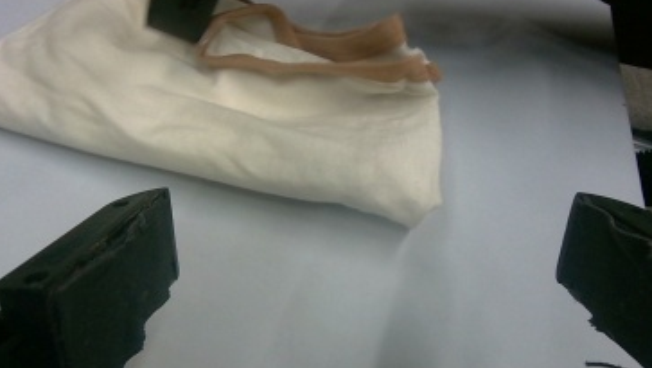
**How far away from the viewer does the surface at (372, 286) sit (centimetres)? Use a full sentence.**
The z-distance from the camera to the surface at (372, 286) is 14.6 cm.

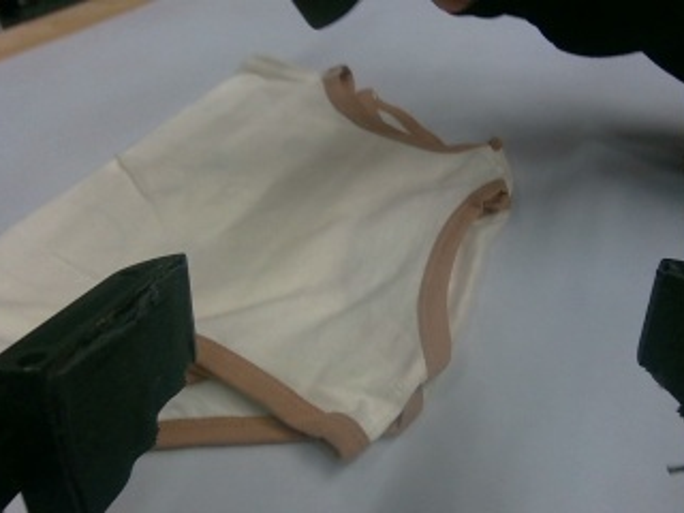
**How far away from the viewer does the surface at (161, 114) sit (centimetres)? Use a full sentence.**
The z-distance from the camera to the surface at (161, 114) is 32.9 cm.

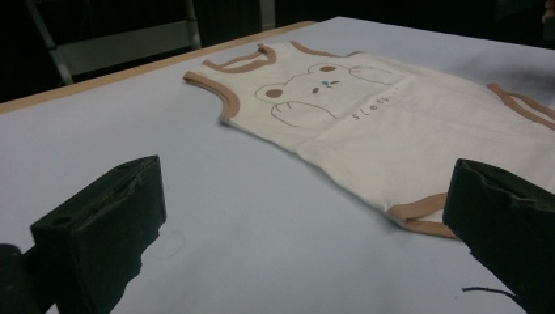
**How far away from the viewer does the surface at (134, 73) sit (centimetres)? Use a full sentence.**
The z-distance from the camera to the surface at (134, 73) is 47.7 cm.

